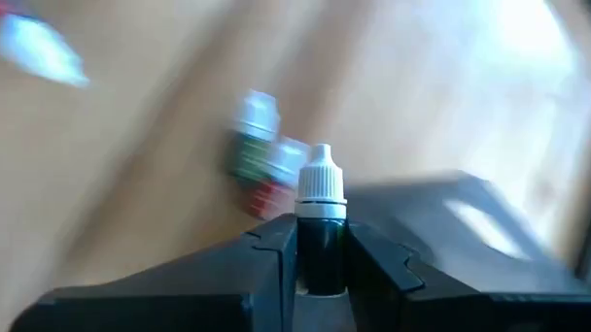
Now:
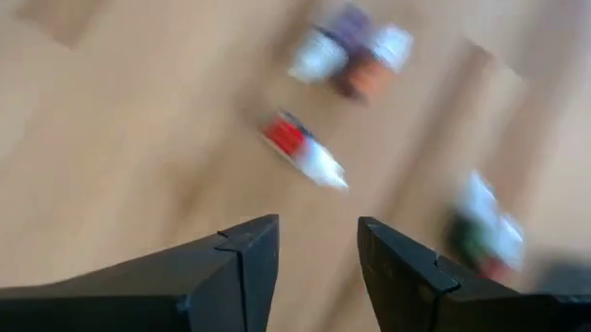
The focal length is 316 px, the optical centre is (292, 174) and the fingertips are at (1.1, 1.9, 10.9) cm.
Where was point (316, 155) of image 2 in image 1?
[22, 33]
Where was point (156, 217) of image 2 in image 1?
out of view
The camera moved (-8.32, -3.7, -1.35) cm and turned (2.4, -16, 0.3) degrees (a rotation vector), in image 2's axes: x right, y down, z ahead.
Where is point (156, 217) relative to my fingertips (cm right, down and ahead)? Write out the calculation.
Same point in image 1: out of view, so can't triangulate
Depth ~ 16.0 cm
Right of the camera = (x - centre x) * depth / focal length = (156 - 292) * 16.0 / 316 = -6.9 cm
Down from the camera = (y - centre y) * depth / focal length = (217 - 174) * 16.0 / 316 = 2.2 cm
Offset = (right, down, depth) - fingertips = (-6.9, 2.2, 16.0) - (1.1, 1.9, 10.9) = (-8.0, 0.3, 5.1) cm
If I closed now, would that point be between the fingertips? no
